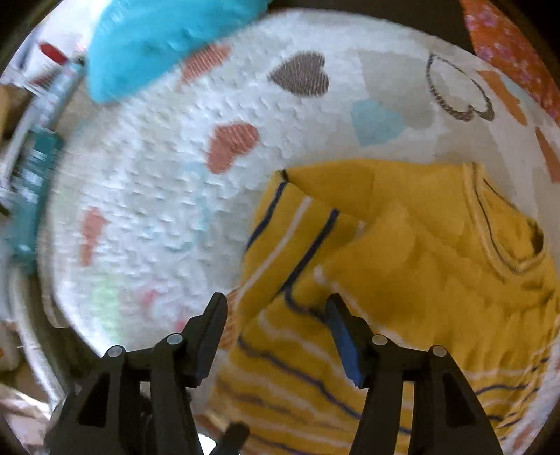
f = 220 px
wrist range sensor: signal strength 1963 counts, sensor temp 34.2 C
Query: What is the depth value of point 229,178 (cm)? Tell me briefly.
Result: Roughly 19.4 cm.
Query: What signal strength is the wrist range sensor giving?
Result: The wrist range sensor's signal strength is 1963 counts.
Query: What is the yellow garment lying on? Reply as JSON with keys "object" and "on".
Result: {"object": "yellow garment", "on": "heart-print fabric"}
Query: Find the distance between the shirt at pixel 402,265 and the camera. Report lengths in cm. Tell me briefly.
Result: The shirt at pixel 402,265 sits about 11.6 cm away.
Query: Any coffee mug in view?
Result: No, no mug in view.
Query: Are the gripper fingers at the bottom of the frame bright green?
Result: No, the gripper fingers are black.
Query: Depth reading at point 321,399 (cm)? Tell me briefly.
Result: It's roughly 11.1 cm from the lens.
